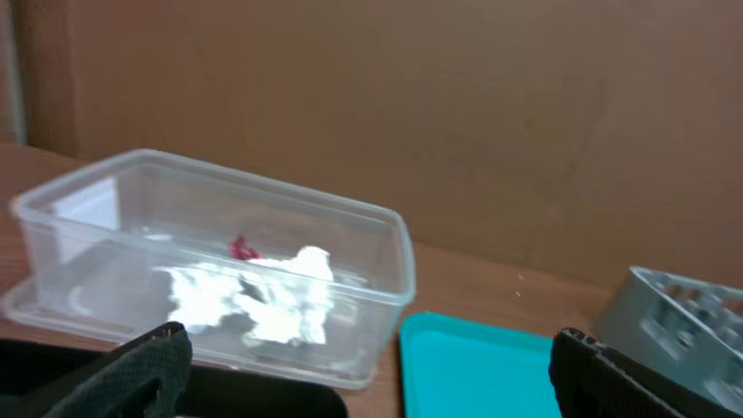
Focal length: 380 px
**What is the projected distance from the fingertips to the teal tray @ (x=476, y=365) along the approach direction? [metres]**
~0.223 m

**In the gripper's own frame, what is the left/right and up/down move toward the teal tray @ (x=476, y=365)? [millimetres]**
114 mm right, 259 mm down

